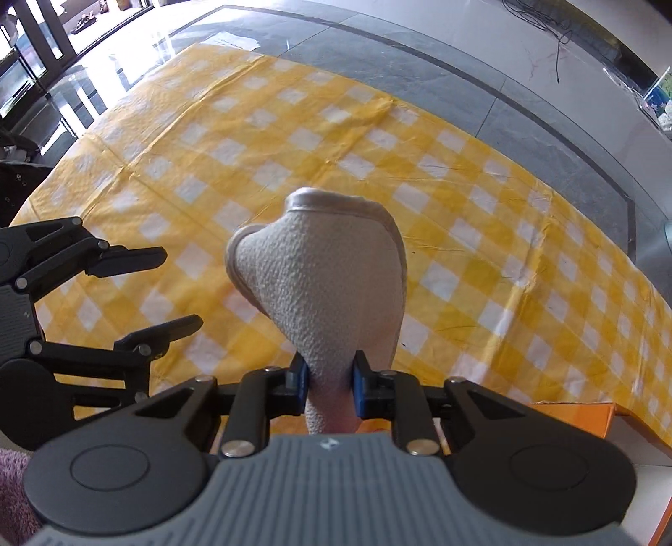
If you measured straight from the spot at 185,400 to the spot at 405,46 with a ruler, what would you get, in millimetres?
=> 1444 millimeters
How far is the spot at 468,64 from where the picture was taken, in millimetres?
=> 1011 millimeters
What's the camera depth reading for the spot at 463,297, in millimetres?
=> 258 millimeters
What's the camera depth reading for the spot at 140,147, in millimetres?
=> 306 millimeters
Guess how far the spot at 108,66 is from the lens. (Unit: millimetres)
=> 1044 millimeters
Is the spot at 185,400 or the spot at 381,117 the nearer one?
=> the spot at 185,400
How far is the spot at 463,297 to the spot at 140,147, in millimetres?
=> 394 millimeters
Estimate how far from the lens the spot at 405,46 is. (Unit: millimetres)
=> 1023 millimeters
